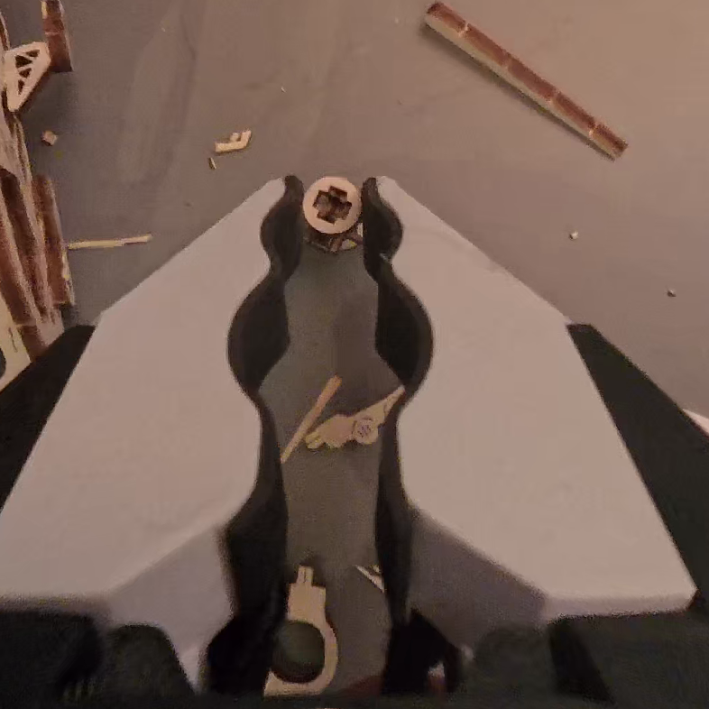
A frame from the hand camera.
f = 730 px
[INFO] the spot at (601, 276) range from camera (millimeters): 160
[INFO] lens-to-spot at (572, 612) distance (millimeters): 67
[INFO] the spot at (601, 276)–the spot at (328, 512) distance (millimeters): 80
